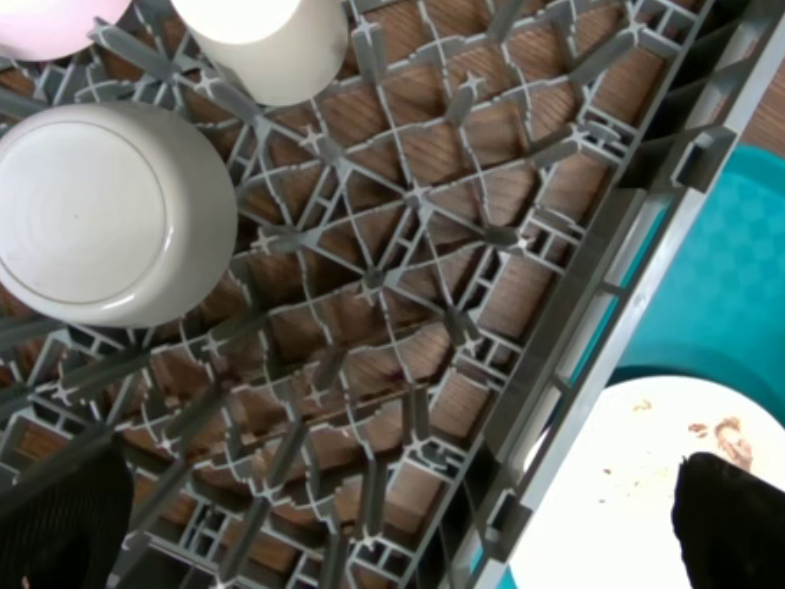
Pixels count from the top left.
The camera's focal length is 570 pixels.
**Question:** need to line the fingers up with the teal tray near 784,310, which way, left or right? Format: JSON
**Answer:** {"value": "right"}

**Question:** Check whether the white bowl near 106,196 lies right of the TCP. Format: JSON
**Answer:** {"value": false}

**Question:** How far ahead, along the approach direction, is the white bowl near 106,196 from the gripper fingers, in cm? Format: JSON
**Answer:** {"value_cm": 16.8}

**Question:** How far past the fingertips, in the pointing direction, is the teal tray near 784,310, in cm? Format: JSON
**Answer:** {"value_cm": 23.6}

